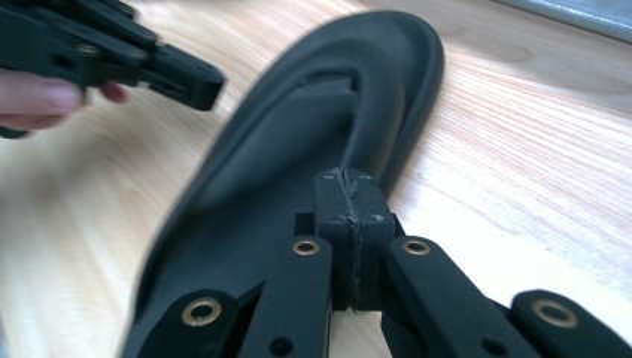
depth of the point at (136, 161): 248 millimeters.
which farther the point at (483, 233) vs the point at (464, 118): The point at (464, 118).
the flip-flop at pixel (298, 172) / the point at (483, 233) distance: 99 millimeters.
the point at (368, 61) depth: 179 millimeters.
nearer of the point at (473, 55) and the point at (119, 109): The point at (473, 55).
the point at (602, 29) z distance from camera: 171 millimeters.
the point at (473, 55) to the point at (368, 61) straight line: 67 millimeters.
